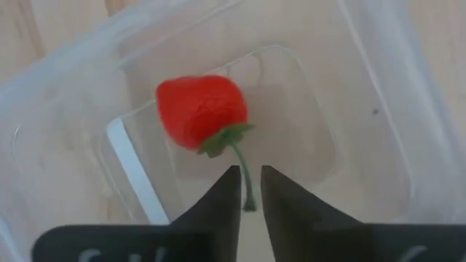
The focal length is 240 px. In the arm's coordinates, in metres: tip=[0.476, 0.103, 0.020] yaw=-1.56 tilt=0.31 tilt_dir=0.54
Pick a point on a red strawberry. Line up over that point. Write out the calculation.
Red strawberry: at (200, 109)
Where the gripper would land: (256, 161)
Offset right in the picture ≈ -0.023 m
Offset up in the picture ≈ 0.029 m
Picture right, in the arm's axes = (cos(yaw), sin(yaw)) = (cos(-1.56), sin(-1.56)) = (0.011, -1.000)
Picture up, in the arm's axes = (-sin(yaw), cos(yaw)) = (1.000, 0.011)
Move = offset right × picture right + offset up × picture up = -0.023 × (0.011, -1.000) + 0.029 × (1.000, 0.011) = (0.029, 0.023) m
New position = tip + move = (0.476, 0.103) + (0.029, 0.023) = (0.505, 0.126) m
Length of the move = √(0.029² + 0.023²) = 0.037 m
Lined up already (within 0.02 m)? 0.037 ≥ 0.02, so no
